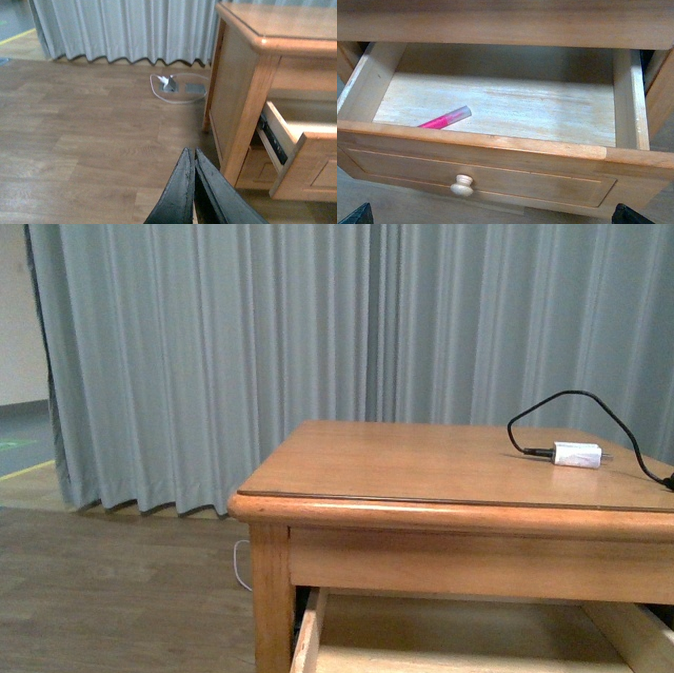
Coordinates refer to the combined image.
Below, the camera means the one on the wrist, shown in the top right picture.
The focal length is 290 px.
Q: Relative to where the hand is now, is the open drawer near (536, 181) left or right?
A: Right.
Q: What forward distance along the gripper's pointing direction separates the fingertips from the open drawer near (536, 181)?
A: 154 mm.
